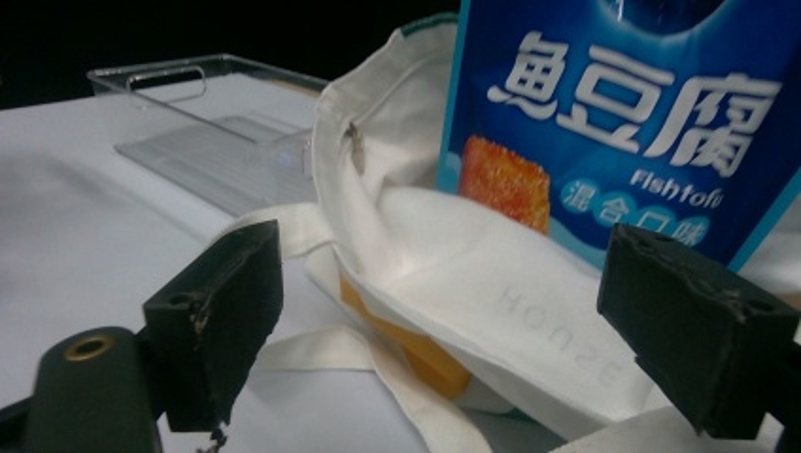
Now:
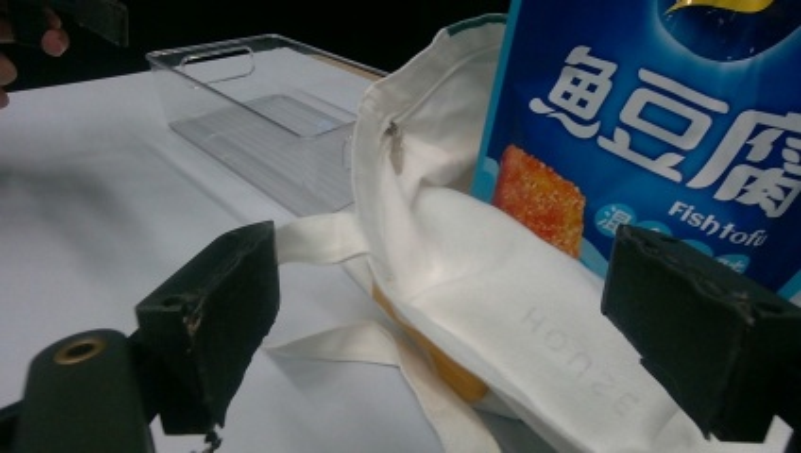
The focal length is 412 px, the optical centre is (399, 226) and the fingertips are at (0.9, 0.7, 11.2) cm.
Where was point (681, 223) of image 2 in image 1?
[642, 191]
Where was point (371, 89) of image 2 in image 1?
[328, 90]
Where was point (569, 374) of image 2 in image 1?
[552, 349]
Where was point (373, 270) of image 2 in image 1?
[339, 257]
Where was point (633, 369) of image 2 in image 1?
[614, 338]
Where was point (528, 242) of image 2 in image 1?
[497, 226]
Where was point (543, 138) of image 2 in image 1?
[503, 125]
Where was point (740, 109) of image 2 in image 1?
[685, 78]
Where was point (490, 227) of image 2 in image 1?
[458, 216]
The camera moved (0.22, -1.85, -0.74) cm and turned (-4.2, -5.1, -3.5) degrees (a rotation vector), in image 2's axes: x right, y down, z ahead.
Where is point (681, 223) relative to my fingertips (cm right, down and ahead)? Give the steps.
Same point in image 1: (642, 191)
Lens distortion: small
Without the rotation = (642, 191) rotated by (4.2, 5.1, 3.5) degrees = (699, 174)
Parallax in y = 174 - 223 = -49 px
Pixels from centre = 174 - 226 = -52 px
Depth = (focal length * move down - pixels from centre * move ahead) / parallax = (412 * (-1.85) - (-52) * (-0.74)) / (-49) = (-762.2 - 38.48) / (-49) = -800.68 / (-49) = 16.3 cm
Right of the camera = (x - centre x) * depth / focal length = (681 - 399) * 16.3 / 412 = 11.2 cm
Down from the camera = (y - centre y) * depth / focal length = (223 - 226) * 16.3 / 412 = -0.1 cm
From the fingertips = (right, down, depth) - fingertips = (11.2, -0.1, 16.3) - (0.9, 0.7, 11.2) = (10.3, -0.8, 5.1) cm
Is that point where the fingertips would close? no
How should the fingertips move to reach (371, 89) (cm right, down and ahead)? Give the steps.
Same point in image 1: (328, 90)
Lens distortion: small
Without the rotation = (328, 90) rotated by (4.2, 5.1, 3.5) degrees = (373, 54)
Parallax in y = 54 - 89 = -35 px
Pixels from centre = 54 - 226 = -172 px
Depth = (focal length * move down - pixels from centre * move ahead) / parallax = (412 * (-1.85) - (-172) * (-0.74)) / (-35) = (-762.2 - 127.28) / (-35) = -889.48 / (-35) = 25.4 cm
Right of the camera = (x - centre x) * depth / focal length = (371 - 399) * 25.4 / 412 = -1.7 cm
Down from the camera = (y - centre y) * depth / focal length = (89 - 226) * 25.4 / 412 = -8.4 cm
From the fingertips = (right, down, depth) - fingertips = (-1.7, -8.4, 25.4) - (0.9, 0.7, 11.2) = (-2.6, -9.1, 14.2) cm
Is that point where the fingertips would close? no
